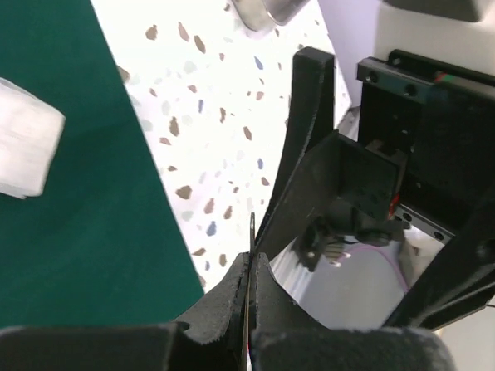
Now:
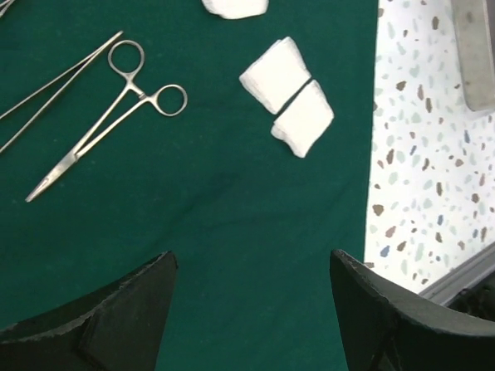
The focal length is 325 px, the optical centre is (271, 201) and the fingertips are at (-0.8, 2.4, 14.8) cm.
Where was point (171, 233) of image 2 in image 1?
out of view
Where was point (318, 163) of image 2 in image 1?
[71, 186]
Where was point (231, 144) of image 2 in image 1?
out of view
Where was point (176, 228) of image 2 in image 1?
out of view
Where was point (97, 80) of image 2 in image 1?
out of view
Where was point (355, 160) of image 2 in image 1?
[126, 153]
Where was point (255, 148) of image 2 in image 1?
out of view
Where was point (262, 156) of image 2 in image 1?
out of view
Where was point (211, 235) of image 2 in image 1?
out of view
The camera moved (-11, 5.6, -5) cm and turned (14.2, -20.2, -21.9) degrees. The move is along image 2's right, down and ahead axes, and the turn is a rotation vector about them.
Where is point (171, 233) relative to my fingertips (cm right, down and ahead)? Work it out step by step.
Match in image 1: out of view, so can't triangulate
Estimated depth ≈ 27.4 cm
Right of the camera = (x - centre x) · depth / focal length = (171 - 271) · 27.4 / 325 = -8.4 cm
Down from the camera = (y - centre y) · depth / focal length = (233 - 201) · 27.4 / 325 = 2.7 cm
Offset = (right, down, depth) - fingertips = (-8.4, 2.7, 27.4) - (-0.8, 2.4, 14.8) = (-7.6, 0.3, 12.6) cm
Between the fingers? no
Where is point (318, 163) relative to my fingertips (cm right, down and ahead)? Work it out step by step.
Match in image 1: (71, 186)
Lens distortion: small
With the camera's turn undone = (71, 186) rotated by (-14.2, 20.2, 21.9) degrees = (206, 219)
Disparity in x = 206 - 318 = -112 px
Pixels from centre = 206 - 271 = -65 px
Depth = (focal length · move right - pixels from centre · move ahead) / disparity = (325 · (-11) - (-65) · (-5)) / (-112) = (-3575 - 325) / (-112) = -3900 / (-112) = 34.8 cm
Right of the camera = (x - centre x) · depth / focal length = (318 - 271) · 34.8 / 325 = 5.0 cm
Down from the camera = (y - centre y) · depth / focal length = (163 - 201) · 34.8 / 325 = -4.1 cm
Offset = (right, down, depth) - fingertips = (5.0, -4.1, 34.8) - (-0.8, 2.4, 14.8) = (5.8, -6.5, 20.0) cm
Between the fingers? no
